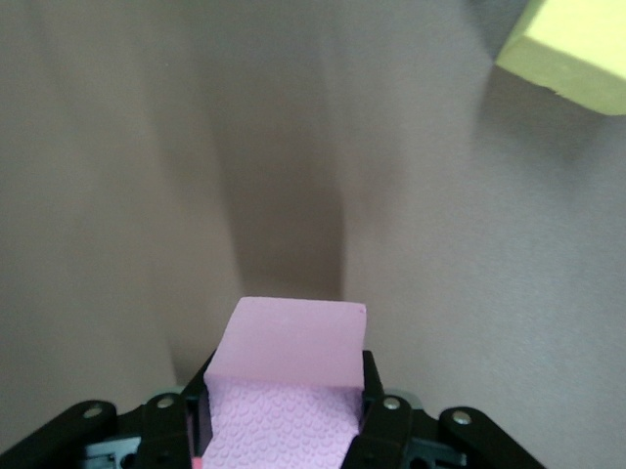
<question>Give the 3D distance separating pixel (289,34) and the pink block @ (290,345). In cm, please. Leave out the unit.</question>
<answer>16.5</answer>
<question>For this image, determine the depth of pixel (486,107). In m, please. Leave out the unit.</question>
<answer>0.191</answer>
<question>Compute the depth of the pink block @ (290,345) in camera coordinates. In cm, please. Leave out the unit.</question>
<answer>14.5</answer>
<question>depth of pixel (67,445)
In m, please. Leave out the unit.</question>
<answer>0.094</answer>
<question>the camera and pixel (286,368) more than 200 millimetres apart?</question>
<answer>no</answer>
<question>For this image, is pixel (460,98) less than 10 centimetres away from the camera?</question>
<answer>no</answer>
